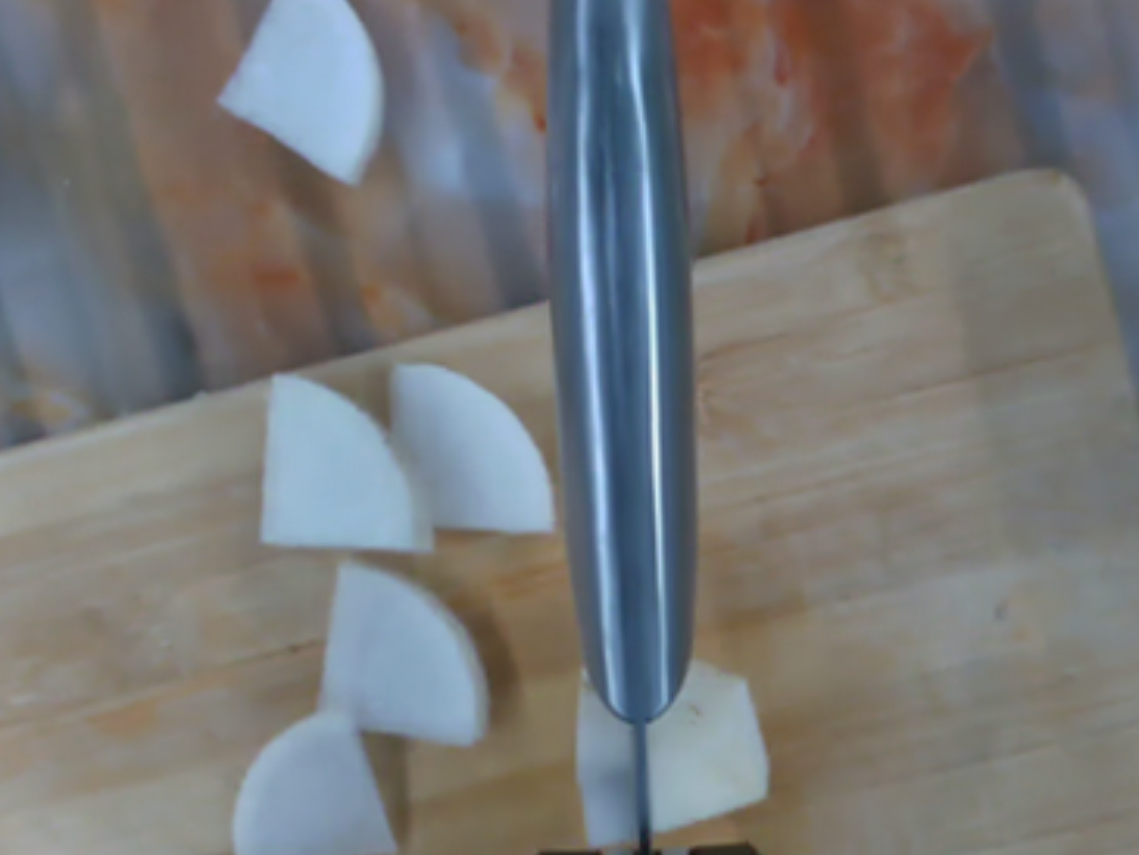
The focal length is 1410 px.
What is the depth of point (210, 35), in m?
0.32
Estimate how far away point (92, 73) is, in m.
0.32
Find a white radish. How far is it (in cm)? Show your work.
Pixel: (304, 92)
Edge pixels: (287, 144), (355, 14)
Size in pixels = sqrt((355 - 287)**2 + (144 - 14)**2) = 147 px
Physical size ~ 3.2 cm
Distance from the camera = focal length * physical size / size in pixels = 1410 * 3.2 / 147 = 30.7 cm
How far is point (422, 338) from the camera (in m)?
0.31
